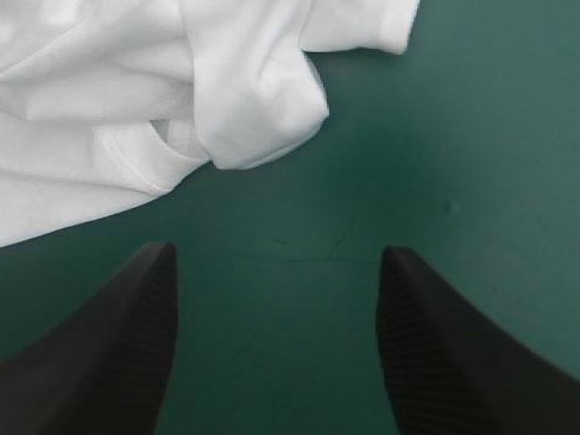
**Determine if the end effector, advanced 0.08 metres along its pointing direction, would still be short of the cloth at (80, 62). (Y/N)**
Y

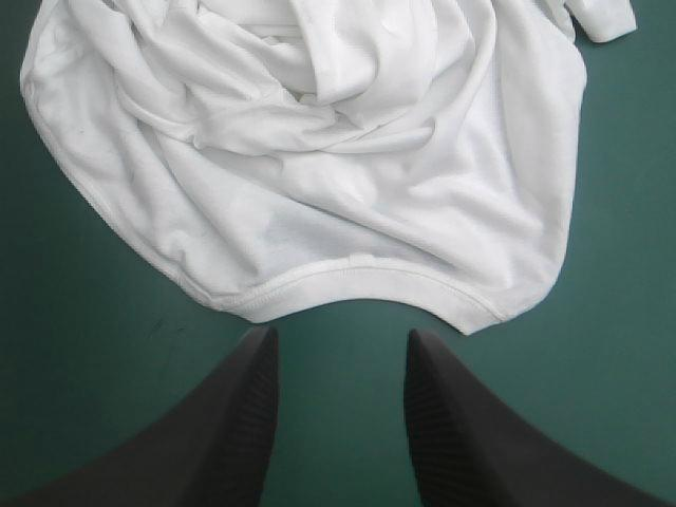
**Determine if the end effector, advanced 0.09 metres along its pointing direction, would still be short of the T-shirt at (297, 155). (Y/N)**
Y

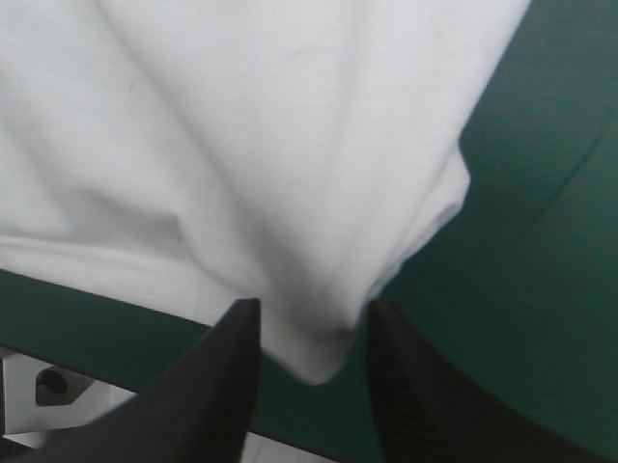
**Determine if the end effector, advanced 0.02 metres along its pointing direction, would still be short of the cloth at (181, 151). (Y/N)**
Y

